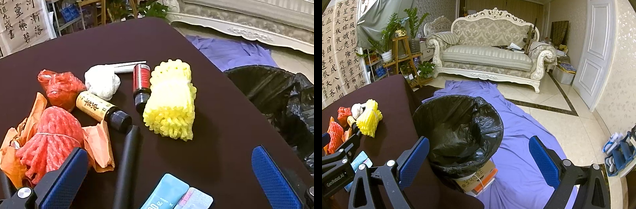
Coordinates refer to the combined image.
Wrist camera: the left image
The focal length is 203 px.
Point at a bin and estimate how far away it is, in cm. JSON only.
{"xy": [289, 115], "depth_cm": 38.3}
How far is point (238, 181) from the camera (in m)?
0.156
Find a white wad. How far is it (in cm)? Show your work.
Position in the image: (102, 81)
Edges: (84, 83), (120, 82)
Size in pixels = √((120 - 84)² + (83 - 82)²) = 36 px
Actual size ≈ 4.3 cm
Depth = focal length × actual size / size in pixels = 203 × 4.3 / 36 = 24.2 cm
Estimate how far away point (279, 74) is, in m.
0.394
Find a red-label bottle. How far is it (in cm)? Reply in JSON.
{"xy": [141, 82], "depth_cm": 22.8}
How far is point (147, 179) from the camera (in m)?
0.161
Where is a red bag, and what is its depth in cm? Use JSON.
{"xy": [61, 86], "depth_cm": 20.0}
